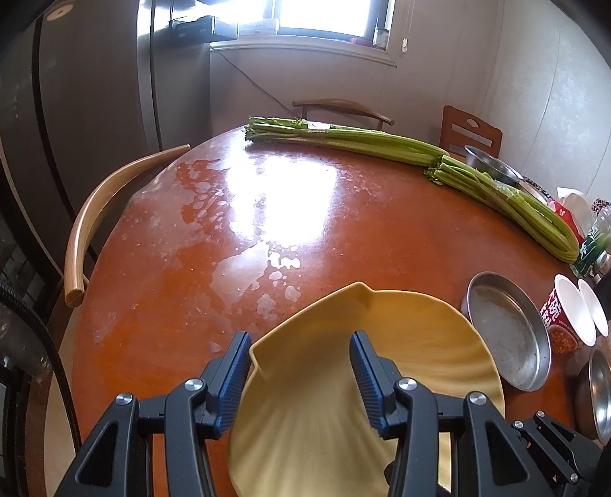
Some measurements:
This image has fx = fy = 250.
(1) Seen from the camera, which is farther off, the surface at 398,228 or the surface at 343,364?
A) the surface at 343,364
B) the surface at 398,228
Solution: B
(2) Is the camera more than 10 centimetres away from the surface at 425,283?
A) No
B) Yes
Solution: B
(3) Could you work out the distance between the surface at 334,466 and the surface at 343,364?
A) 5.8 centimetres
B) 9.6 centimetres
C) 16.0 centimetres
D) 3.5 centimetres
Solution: A
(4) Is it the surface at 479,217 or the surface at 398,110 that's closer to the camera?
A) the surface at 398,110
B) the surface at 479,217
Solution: B
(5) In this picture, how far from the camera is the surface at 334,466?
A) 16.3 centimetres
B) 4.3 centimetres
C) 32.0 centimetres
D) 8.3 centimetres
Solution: D
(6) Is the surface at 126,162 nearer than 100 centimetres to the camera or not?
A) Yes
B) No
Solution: A
